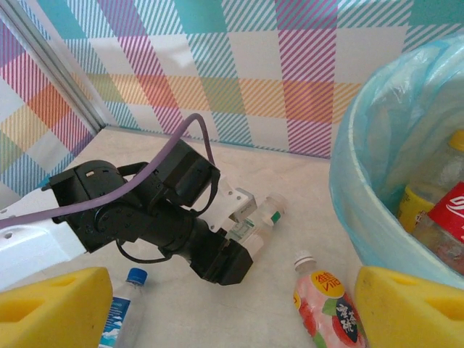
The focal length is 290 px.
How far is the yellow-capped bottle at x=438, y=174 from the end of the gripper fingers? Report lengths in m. 0.333m
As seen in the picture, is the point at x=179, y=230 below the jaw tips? no
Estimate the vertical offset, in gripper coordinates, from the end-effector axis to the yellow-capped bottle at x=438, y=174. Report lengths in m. 0.069m down
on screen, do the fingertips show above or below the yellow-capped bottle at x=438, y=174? below
